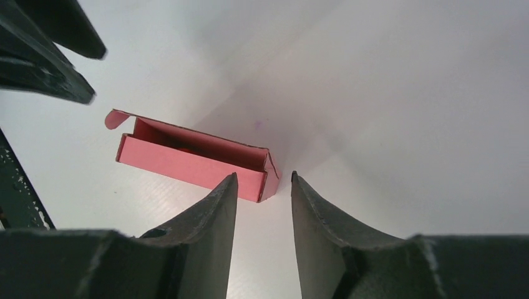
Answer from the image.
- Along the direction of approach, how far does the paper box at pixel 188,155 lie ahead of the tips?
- 0.049 meters
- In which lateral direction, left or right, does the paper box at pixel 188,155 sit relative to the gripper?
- left
